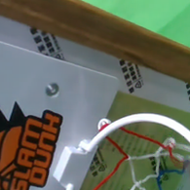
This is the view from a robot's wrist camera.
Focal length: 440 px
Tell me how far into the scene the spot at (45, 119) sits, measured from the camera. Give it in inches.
13.5 inches.
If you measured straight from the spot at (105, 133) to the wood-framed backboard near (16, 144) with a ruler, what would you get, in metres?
0.067 metres.
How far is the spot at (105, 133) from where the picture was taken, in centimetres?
35.0 centimetres.
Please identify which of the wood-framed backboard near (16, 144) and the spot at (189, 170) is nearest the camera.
The wood-framed backboard near (16, 144).
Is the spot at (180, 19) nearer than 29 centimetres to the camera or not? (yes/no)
No.
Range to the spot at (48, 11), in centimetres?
31.5 centimetres.
